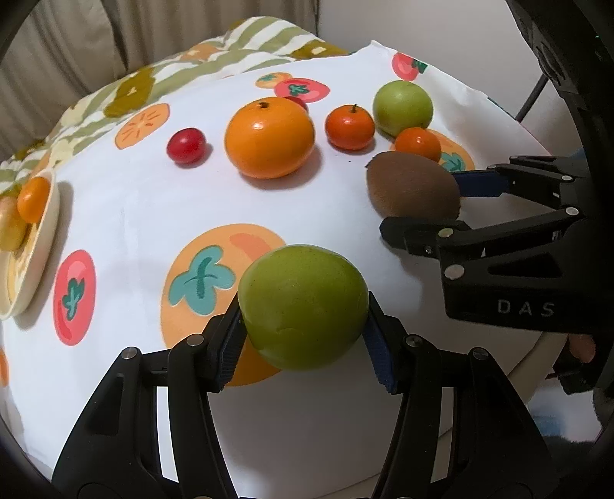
point-to-point distance the small green apple at (303, 307)–point (313, 421): 7.6 centimeters
3D distance between point (342, 428) and point (330, 278): 8.7 centimeters
distance from camera to the small green apple at (303, 307): 7.5 centimeters
